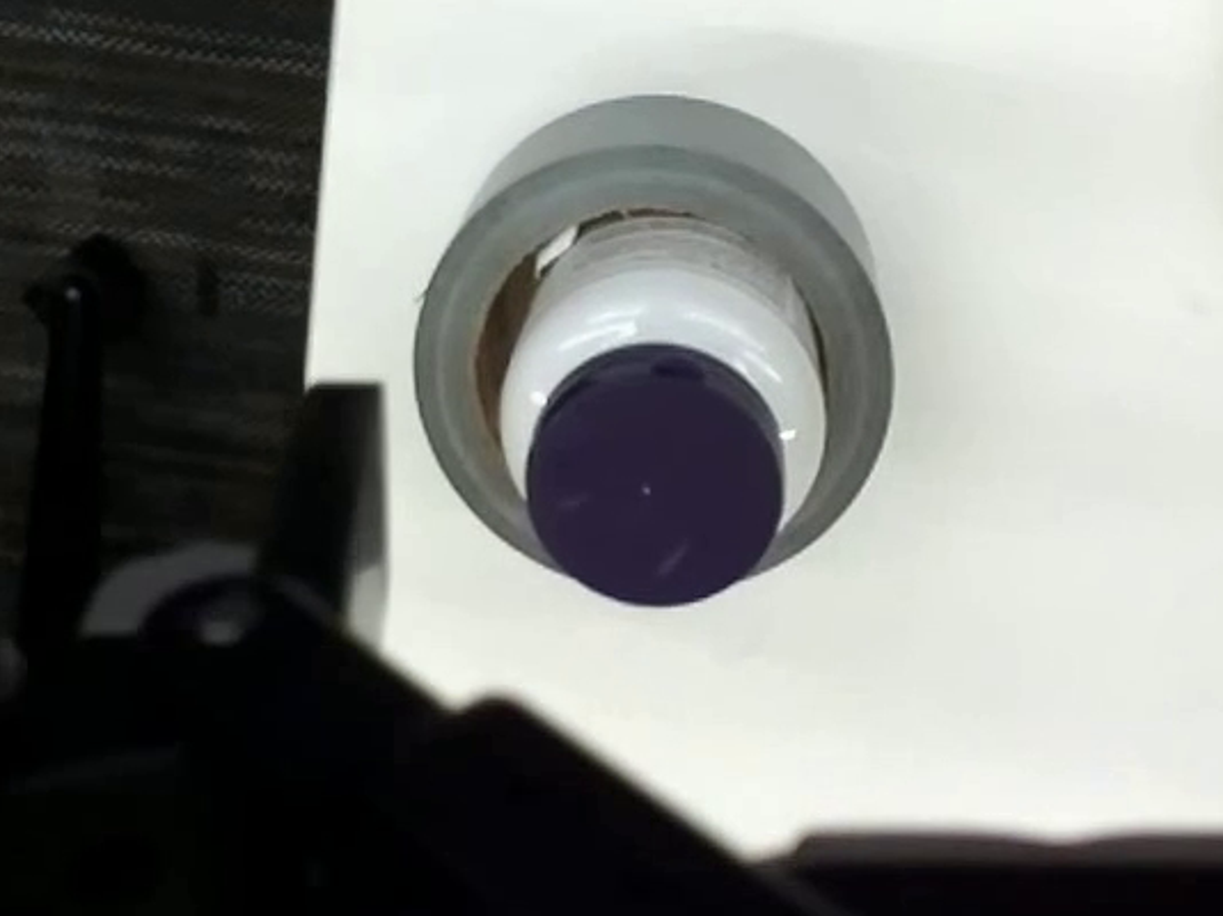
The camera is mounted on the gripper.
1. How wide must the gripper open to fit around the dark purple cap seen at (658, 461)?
Just about 45 mm.
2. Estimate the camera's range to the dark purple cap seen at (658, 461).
298 mm or so.
